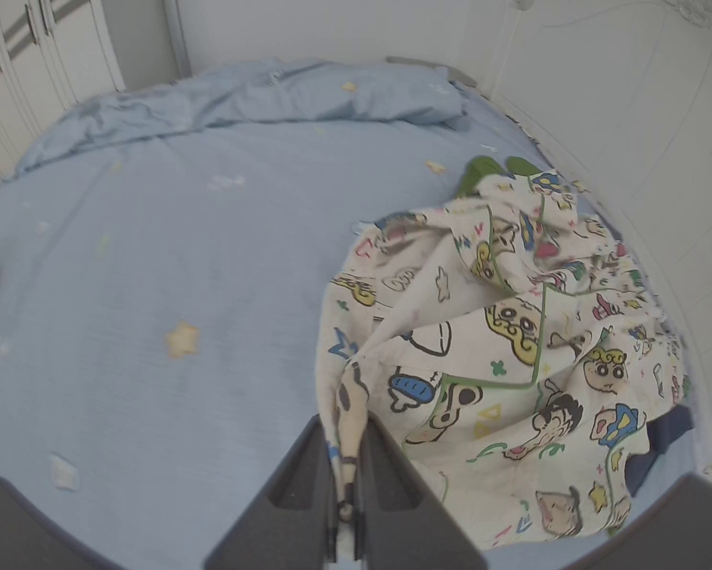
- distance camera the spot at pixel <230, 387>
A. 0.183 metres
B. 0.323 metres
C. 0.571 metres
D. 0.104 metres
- A.
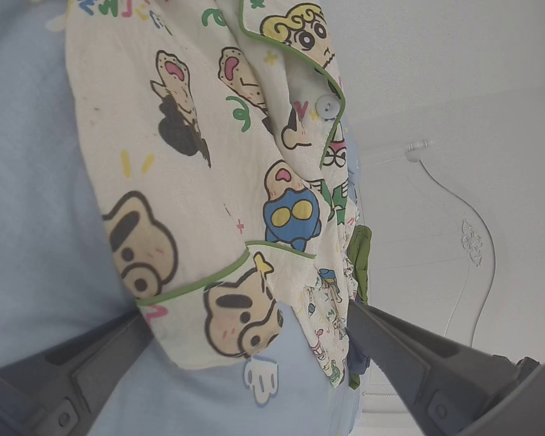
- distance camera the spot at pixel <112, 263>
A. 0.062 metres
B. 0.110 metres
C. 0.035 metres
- A.
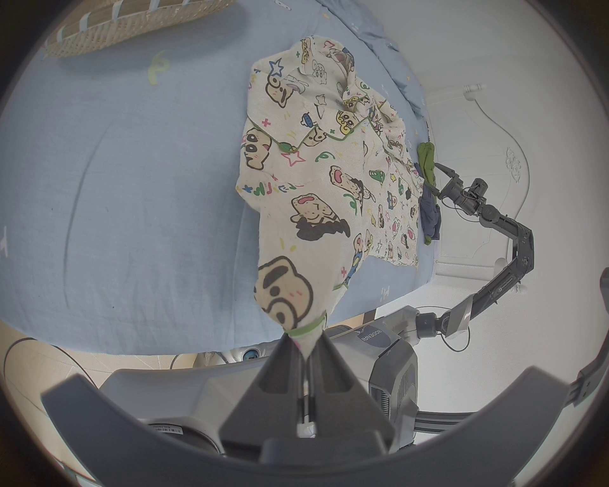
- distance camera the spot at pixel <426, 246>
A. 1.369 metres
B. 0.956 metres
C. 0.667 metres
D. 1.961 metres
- C.
